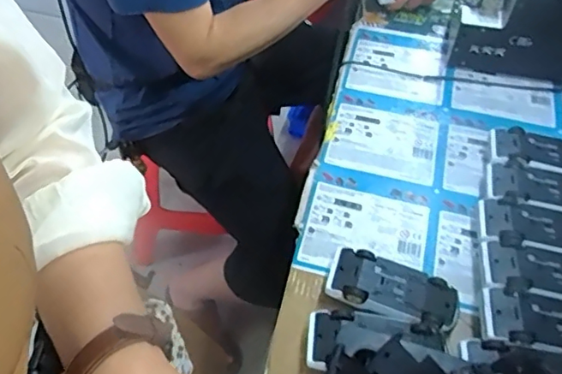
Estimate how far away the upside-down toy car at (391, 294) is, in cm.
54.5
